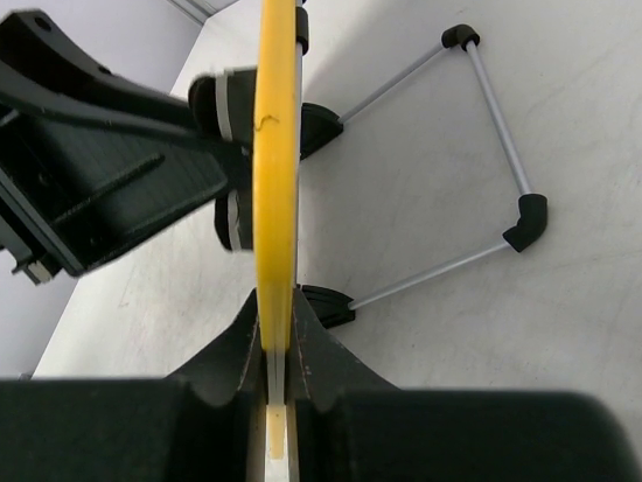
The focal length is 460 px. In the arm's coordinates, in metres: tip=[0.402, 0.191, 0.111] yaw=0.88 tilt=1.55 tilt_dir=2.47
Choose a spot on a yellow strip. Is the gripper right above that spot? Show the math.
Yellow strip: at (274, 151)
Spot straight below the gripper: (444, 377)
Error right in the picture ≈ 0.060 m (measured in the arm's xy plane; from this camera angle, the point appears left of the landing spot)
Error up in the picture ≈ -0.021 m (measured in the arm's xy plane; from this camera angle, the point appears above the landing spot)
Picture right, in the arm's axes = (cos(yaw), sin(yaw)) = (cos(0.88), sin(0.88)) = (0.637, 0.771)
Picture up, in the arm's axes = (-sin(yaw), cos(yaw)) = (-0.771, 0.637)
Move = error right · picture right + error up · picture up = 0.060 · (0.637, 0.771) + (-0.021) · (-0.771, 0.637) = (0.054, 0.033) m
Target = tip + move = (0.402, 0.191) + (0.054, 0.033) = (0.456, 0.224) m
Distance to move = √(0.054² + 0.033²) = 0.063 m
Lined up (within 0.02 m)? 0.063 ≥ 0.02, so no
